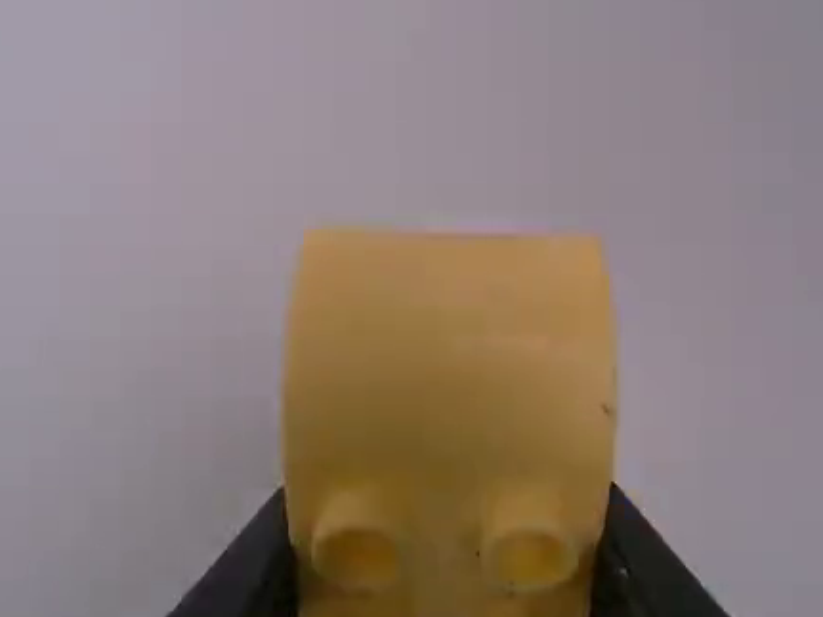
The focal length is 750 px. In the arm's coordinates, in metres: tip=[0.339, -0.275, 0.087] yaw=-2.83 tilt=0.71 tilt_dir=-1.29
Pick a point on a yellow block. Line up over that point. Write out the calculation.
Yellow block: at (451, 369)
Where the gripper would land: (446, 522)
Error right in the picture ≈ 0.000 m
Error up in the picture ≈ 0.017 m
Picture right, in the arm's axes = (cos(yaw), sin(yaw)) = (cos(-2.83), sin(-2.83)) = (-0.952, -0.307)
Picture up, in the arm's axes = (-sin(yaw), cos(yaw)) = (0.307, -0.952)
Move = error right · picture right + error up · picture up = 0.000 · (-0.952, -0.307) + 0.017 · (0.307, -0.952) = (0.005, -0.016) m
Target = tip + move = (0.339, -0.275) + (0.005, -0.016) = (0.344, -0.291) m
Length of the move = √(0.005² + (-0.016)²) = 0.017 m
Lined up before moving (within 0.02 m)? 0.017 < 0.02, so yes
